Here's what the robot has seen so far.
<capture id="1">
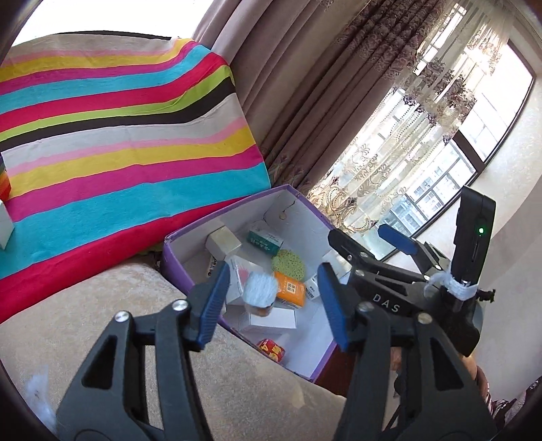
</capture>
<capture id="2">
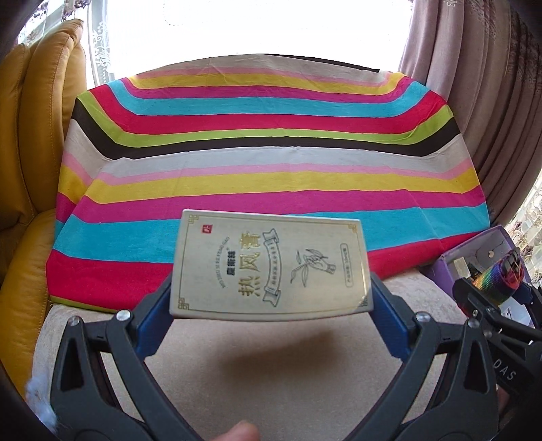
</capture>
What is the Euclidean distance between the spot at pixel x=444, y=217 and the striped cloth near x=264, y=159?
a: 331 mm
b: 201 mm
a
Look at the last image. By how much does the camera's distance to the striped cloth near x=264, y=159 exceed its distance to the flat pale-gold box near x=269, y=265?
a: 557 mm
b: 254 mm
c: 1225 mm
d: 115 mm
b
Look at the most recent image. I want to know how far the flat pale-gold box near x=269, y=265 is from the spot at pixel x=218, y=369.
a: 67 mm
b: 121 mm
b
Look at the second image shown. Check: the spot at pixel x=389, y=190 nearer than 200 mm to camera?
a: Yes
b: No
b
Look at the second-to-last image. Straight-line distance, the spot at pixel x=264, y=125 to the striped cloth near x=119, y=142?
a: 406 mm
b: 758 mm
b
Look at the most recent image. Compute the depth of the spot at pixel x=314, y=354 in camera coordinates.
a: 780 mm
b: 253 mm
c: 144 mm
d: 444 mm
c
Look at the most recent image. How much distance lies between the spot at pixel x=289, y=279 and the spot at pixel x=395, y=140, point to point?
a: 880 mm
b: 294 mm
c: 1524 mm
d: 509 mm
d
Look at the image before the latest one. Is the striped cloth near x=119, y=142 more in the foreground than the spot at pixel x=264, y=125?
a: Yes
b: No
a
